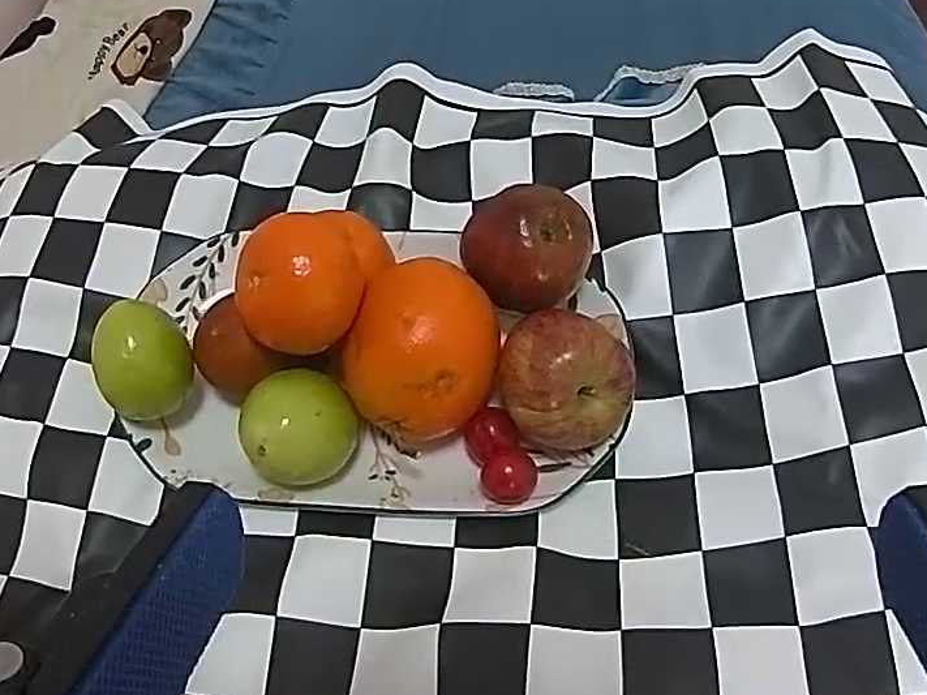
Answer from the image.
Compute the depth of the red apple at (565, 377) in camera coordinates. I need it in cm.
~35.9 cm
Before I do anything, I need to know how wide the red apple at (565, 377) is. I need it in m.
~0.063 m
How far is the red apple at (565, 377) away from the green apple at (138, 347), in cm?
~20.7 cm
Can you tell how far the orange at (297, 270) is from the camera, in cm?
~34.1 cm
